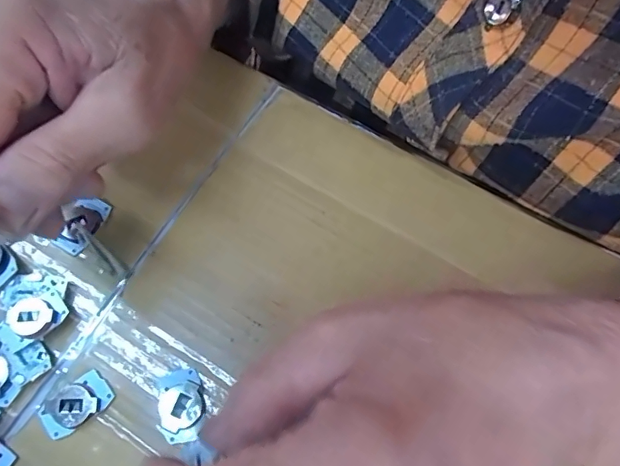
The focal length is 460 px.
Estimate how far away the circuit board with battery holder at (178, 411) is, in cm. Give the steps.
Endpoints: (181, 368), (182, 444)
Actual span ≈ 3.2 cm
Span in pixels = √((182 − 181)² + (444 − 368)²) = 76 px
Depth = focal length × actual span ÷ span in pixels = 460 × 3.2 ÷ 76 = 19.4 cm
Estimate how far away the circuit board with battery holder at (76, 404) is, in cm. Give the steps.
Endpoints: (43, 427), (107, 382)
Actual span ≈ 3.3 cm
Span in pixels = √((107 − 43)² + (427 − 382)²) = 78 px
Depth = focal length × actual span ÷ span in pixels = 460 × 3.3 ÷ 78 = 19.5 cm
